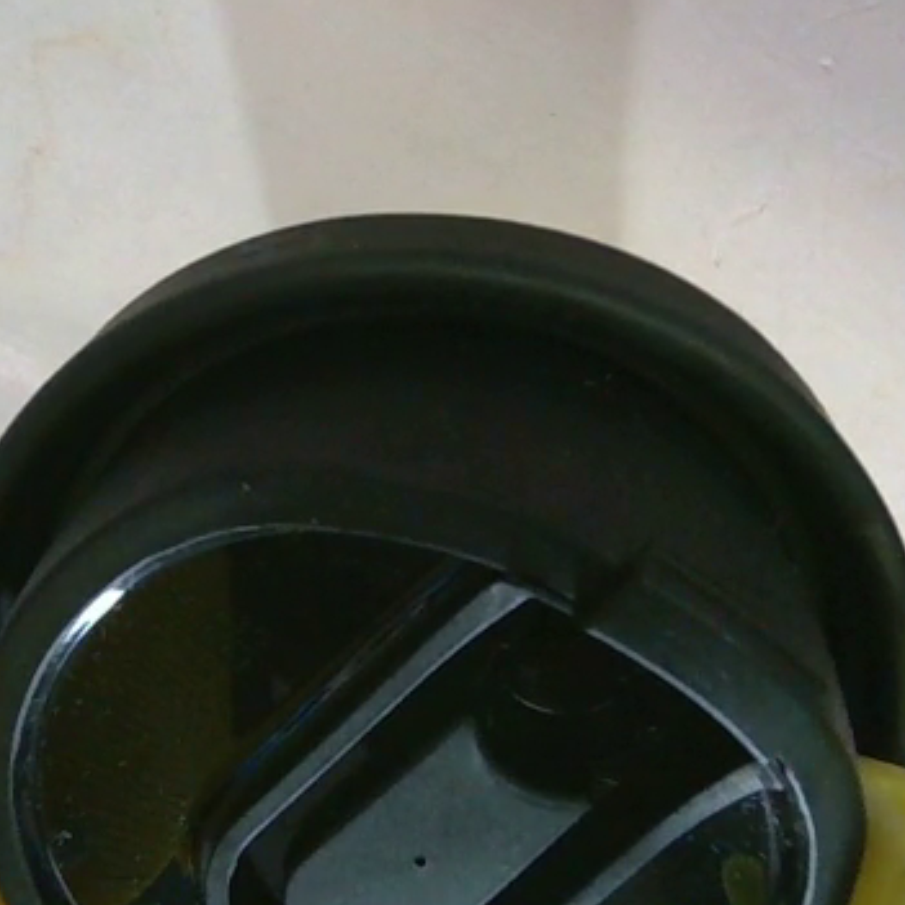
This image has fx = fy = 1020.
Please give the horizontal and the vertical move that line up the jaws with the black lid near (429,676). right by 0.1cm / up by 1.9cm
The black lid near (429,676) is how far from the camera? 8.1cm
